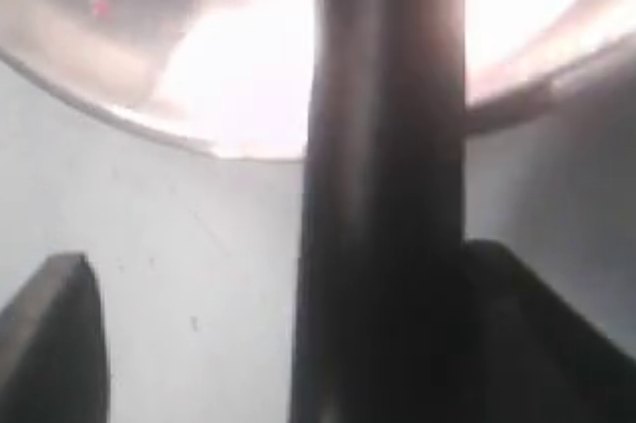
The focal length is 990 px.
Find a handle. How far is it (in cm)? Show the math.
Position in the image: (385, 283)
Edge pixels: (308, 144), (463, 150)
Span in pixels = √((463 - 308)² + (150 - 144)²) = 155 px
Real span ≈ 1.6 cm
Depth = focal length × real span / span in pixels = 990 × 1.6 / 155 = 10.2 cm
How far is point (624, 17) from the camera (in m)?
0.12
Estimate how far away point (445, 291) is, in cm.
10.4
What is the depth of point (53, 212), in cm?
22.0
